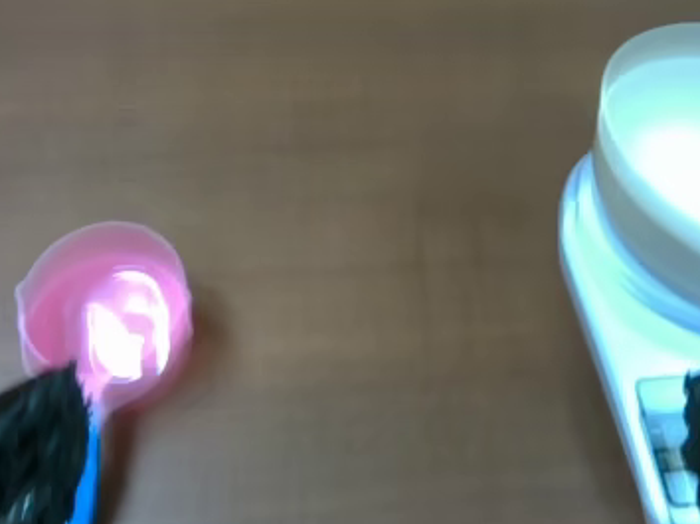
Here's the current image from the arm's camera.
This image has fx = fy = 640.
Question: If you guide a person sharing the camera's view toward the small round pink plastic scoop @ x=105, y=315 by clock directions, with 12 straight ahead, is it closer to 9 o'clock or 3 o'clock?
Answer: 9 o'clock

Question: In the camera's view, would moving the gripper a little to the right bring it sideways nearer to the small round pink plastic scoop @ x=105, y=315?
Answer: No

